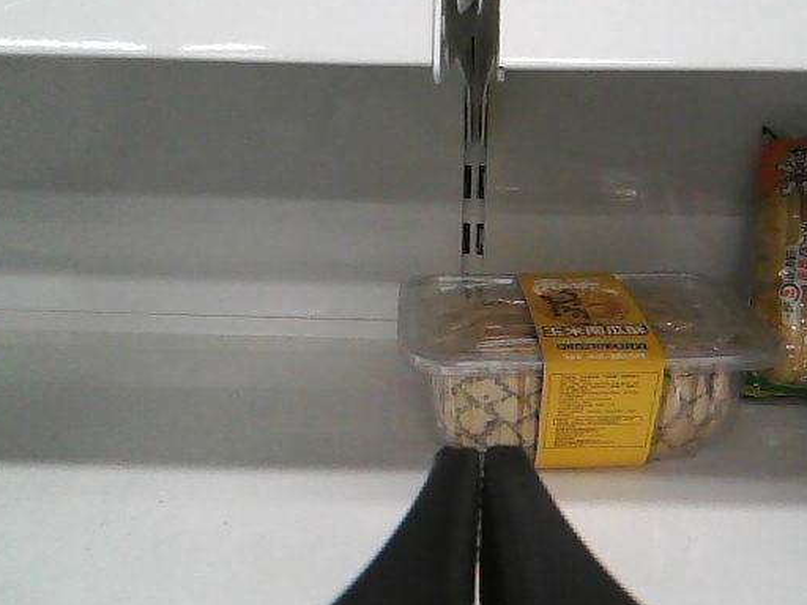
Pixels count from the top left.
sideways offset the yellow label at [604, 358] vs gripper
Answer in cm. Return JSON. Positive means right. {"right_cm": 7.4}
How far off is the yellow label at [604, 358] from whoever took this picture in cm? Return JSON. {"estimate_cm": 46.0}
